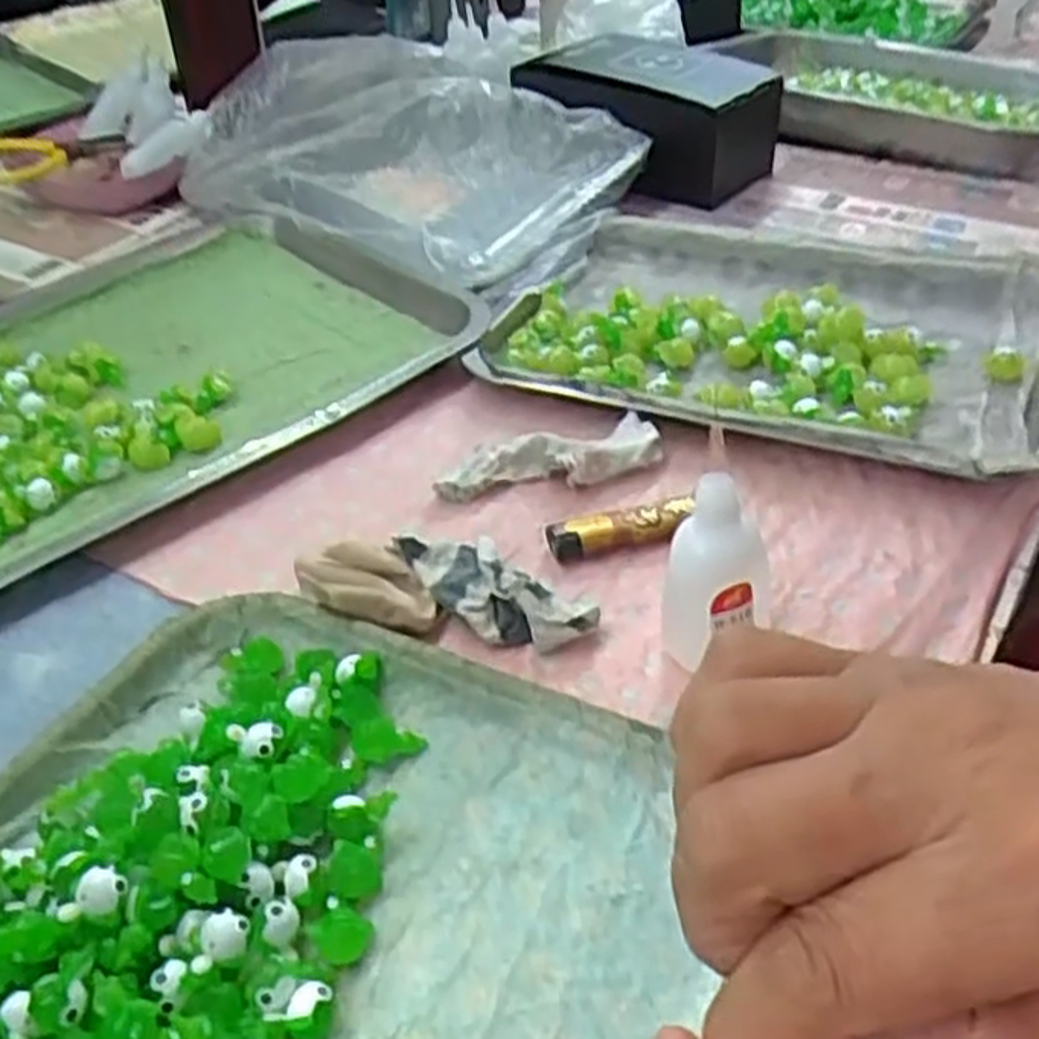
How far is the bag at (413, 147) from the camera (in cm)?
69.5
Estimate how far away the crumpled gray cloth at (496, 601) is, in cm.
43.8
